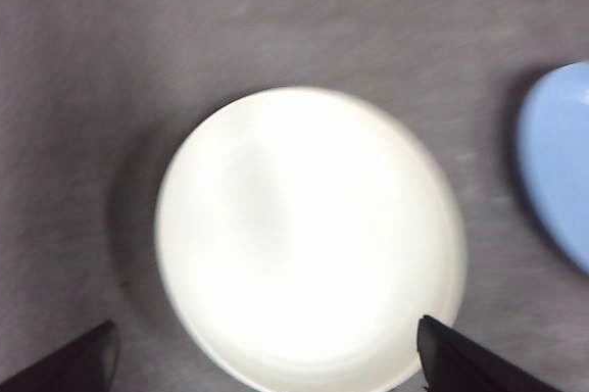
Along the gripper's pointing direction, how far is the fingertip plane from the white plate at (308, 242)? Around 189 millimetres forward.
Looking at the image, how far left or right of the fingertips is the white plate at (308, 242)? That's 26 millimetres right.
